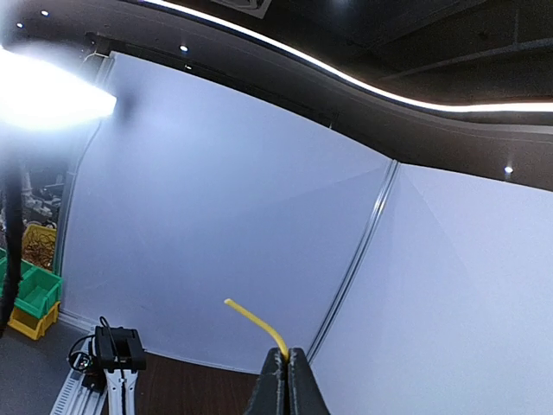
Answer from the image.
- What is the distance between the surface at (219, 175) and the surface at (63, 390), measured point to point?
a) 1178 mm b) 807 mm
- b
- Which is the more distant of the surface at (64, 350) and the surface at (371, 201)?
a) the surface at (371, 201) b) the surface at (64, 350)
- a
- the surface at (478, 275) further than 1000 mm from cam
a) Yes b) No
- b
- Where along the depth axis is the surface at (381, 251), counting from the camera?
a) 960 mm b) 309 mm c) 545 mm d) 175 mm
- a
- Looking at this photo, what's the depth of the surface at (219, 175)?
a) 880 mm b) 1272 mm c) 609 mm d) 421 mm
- a
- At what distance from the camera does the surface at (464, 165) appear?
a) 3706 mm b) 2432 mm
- b
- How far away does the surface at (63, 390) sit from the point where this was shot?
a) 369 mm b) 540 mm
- b
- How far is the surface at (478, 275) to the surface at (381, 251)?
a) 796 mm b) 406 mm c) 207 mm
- b
